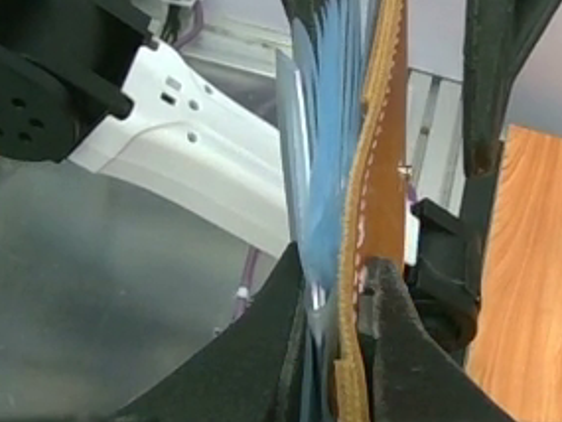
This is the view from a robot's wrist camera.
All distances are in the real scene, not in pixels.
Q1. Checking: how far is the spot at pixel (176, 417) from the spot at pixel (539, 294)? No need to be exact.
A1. 62 centimetres

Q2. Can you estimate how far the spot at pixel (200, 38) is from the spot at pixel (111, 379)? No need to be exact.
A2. 35 centimetres

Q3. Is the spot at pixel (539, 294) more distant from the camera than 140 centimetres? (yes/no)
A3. No

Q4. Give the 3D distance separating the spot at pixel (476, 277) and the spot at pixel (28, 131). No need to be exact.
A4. 28 centimetres

